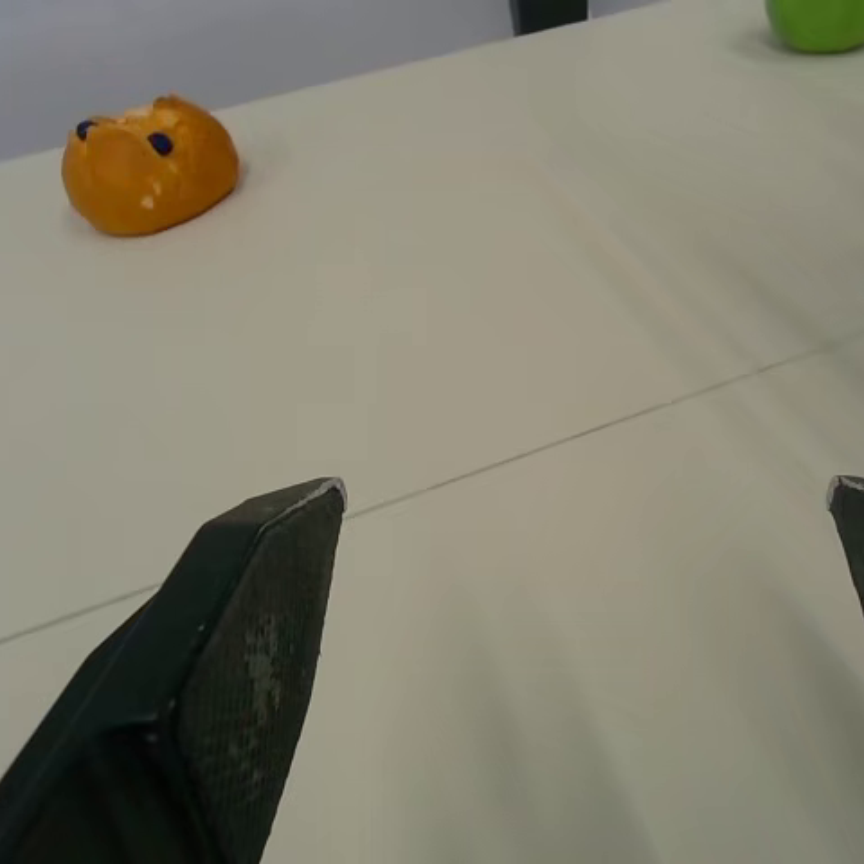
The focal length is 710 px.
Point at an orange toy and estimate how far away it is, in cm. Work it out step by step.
Location: (144, 170)
Edge pixels: (68, 192), (231, 142)
Apparent span = √((231 − 68)² + (192 − 142)²) = 170 px
Actual span ≈ 8.4 cm
Depth = focal length × actual span / apparent span = 710 × 8.4 / 170 = 35.1 cm
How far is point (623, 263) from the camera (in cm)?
30.1
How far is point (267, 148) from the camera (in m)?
0.426
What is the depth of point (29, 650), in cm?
20.0
